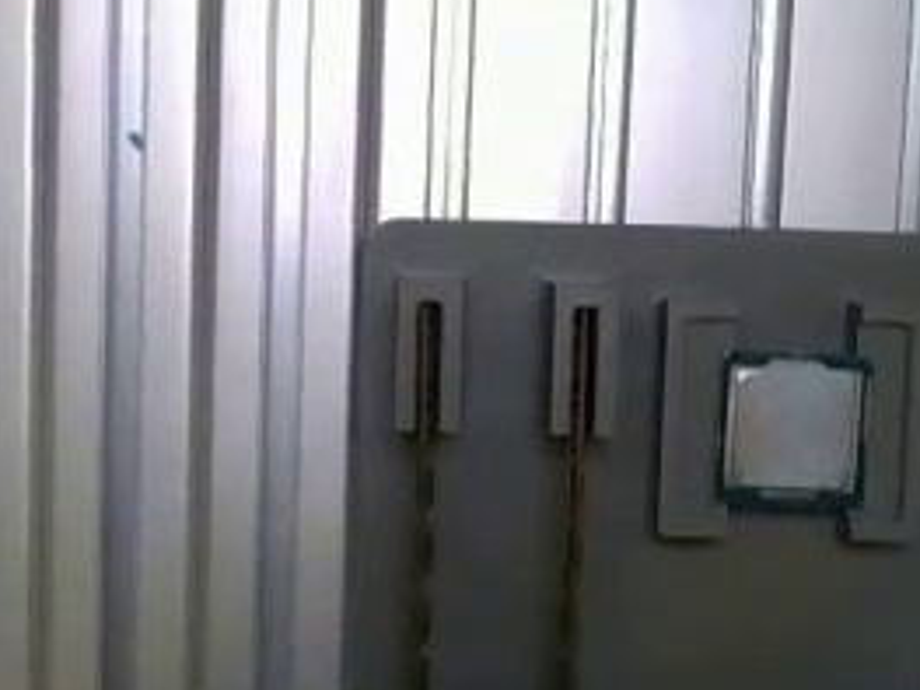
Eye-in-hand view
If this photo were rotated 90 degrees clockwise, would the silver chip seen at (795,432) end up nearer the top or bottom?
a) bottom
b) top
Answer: a
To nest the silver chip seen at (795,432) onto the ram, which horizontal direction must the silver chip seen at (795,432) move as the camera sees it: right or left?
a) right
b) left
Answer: b
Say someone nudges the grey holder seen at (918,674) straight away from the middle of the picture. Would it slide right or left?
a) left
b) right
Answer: b
